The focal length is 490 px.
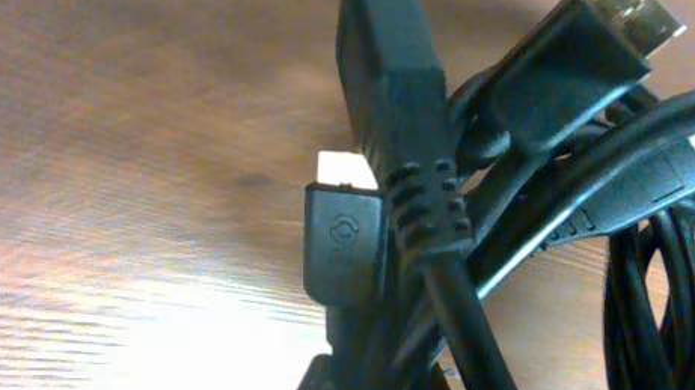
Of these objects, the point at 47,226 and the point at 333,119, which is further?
the point at 333,119

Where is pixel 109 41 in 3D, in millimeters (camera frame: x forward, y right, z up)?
(101, -47, 30)

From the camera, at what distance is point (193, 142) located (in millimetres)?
112

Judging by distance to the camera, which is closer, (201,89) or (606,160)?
(606,160)

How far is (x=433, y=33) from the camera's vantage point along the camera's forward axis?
5.19 inches

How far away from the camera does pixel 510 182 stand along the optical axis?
0.090 metres

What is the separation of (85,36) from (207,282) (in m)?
0.058

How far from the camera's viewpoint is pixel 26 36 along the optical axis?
0.312 feet

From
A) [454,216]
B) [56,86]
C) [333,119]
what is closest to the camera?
[454,216]

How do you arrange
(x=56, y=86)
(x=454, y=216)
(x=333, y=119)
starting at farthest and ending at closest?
1. (x=333, y=119)
2. (x=56, y=86)
3. (x=454, y=216)

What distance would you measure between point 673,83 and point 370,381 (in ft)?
0.574

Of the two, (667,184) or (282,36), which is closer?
(667,184)

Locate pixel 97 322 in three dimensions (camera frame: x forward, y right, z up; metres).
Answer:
(0.111, -0.055, -0.028)

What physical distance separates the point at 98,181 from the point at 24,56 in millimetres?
26

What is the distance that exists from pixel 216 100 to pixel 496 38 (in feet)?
0.269

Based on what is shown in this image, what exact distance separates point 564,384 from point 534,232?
0.463 ft

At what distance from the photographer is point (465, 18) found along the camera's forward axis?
5.31 inches

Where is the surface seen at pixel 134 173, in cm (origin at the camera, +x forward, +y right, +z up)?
(10.8, -4.5, 0.4)

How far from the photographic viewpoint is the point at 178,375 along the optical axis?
0.122 metres

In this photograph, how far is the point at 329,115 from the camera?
0.405 feet

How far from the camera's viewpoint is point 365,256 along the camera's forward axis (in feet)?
0.284

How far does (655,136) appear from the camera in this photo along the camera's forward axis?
0.277 feet

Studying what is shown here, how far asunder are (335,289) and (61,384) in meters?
0.070
